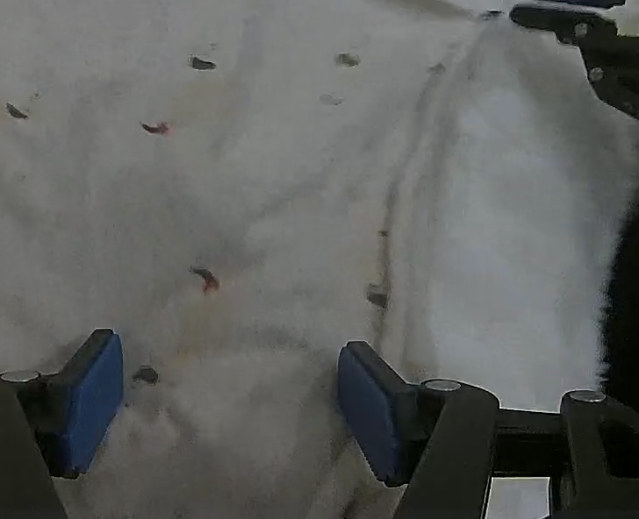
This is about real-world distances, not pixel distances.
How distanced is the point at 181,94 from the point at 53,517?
5.84 inches

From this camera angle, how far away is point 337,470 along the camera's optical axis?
0.148 meters

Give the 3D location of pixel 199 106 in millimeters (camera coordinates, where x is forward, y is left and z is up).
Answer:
(194, 36, 46)

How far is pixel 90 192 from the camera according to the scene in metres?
0.165

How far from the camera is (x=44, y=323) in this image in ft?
0.465

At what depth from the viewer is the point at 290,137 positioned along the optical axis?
204 millimetres

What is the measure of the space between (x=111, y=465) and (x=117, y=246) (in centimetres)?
5.7

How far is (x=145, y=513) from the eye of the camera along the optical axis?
0.419 ft

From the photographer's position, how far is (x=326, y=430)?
15.4 centimetres

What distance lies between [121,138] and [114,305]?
0.052 meters

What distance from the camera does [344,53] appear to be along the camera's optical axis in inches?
9.12

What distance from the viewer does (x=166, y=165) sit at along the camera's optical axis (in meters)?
0.178

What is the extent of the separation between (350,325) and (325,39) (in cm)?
11.1

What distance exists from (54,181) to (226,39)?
83mm

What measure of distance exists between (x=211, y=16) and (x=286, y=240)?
3.45 inches

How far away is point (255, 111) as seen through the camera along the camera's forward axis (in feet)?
0.668

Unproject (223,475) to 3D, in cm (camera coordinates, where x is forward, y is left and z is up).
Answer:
(14.1, 2.1, -4.9)

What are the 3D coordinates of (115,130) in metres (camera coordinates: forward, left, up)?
(0.177, 0.057, 0.036)
